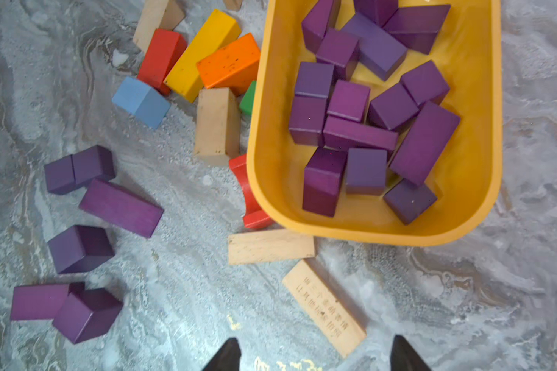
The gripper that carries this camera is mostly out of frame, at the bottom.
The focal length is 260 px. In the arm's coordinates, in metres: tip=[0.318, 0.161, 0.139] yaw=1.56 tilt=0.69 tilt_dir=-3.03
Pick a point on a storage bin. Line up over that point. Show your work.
Storage bin: at (380, 235)
Going straight down, the gripper lands at: (326, 307)
Offset right in the image ≈ 0.035 m
Offset up in the image ≈ 0.047 m
Image right, in the arm's axes = (cos(yaw), sin(yaw)) = (cos(1.56), sin(1.56)) = (0.011, 1.000)
Image up, in the arm's axes = (-sin(yaw), cos(yaw)) = (-1.000, 0.011)
Move = offset right × image right + offset up × image up = 0.035 × (0.011, 1.000) + 0.047 × (-1.000, 0.011) = (-0.047, 0.036) m
New position = tip + move = (0.318, 0.161) + (-0.047, 0.036) = (0.271, 0.197) m
Length of the move = √((-0.047)² + 0.036²) = 0.059 m
Lined up to begin with (within 0.02 m)? 0.059 ≥ 0.02, so no
